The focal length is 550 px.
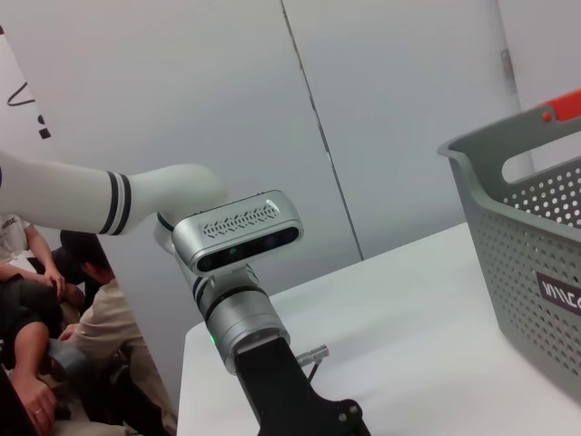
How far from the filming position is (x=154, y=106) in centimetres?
83.6

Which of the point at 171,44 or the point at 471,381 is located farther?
the point at 171,44

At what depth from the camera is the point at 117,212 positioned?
537 mm

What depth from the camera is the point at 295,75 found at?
83.6 cm

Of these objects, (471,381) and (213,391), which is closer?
(471,381)

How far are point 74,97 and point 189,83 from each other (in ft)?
0.560

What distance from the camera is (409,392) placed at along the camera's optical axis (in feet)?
1.657

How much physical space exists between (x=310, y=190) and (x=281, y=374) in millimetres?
489

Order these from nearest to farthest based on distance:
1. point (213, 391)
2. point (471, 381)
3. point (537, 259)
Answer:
point (537, 259), point (471, 381), point (213, 391)

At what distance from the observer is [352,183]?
88.6 centimetres

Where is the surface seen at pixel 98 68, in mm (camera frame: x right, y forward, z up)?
(-291, 818, 224)

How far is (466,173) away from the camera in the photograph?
454 millimetres

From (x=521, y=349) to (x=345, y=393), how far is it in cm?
16.7

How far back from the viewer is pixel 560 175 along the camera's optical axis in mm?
557

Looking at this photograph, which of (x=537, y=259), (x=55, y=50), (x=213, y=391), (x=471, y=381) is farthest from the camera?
(x=55, y=50)

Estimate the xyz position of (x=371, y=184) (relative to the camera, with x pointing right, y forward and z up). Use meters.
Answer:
(0.122, 0.888, 0.058)

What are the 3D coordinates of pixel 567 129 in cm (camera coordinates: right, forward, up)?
(26.5, 54.3, 8.9)

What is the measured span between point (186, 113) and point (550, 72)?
0.521m

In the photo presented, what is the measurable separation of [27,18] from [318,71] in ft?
1.393

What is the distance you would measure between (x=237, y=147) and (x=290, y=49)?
0.168m

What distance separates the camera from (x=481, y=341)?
544 mm

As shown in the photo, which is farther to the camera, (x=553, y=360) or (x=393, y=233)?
(x=393, y=233)

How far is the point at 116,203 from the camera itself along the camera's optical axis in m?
0.534
